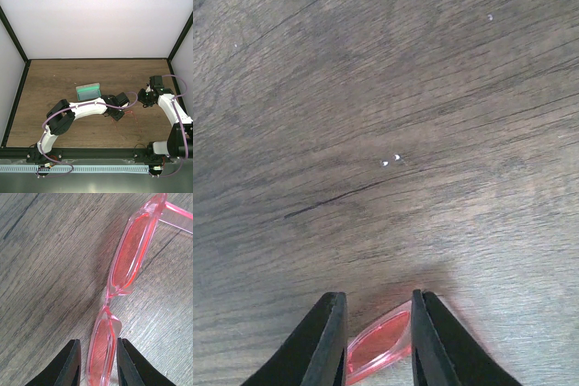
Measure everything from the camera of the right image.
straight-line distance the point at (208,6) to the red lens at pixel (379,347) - 25.0 cm
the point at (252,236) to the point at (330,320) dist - 19.4 cm
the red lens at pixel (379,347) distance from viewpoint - 22.5 cm
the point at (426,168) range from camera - 19.2 cm
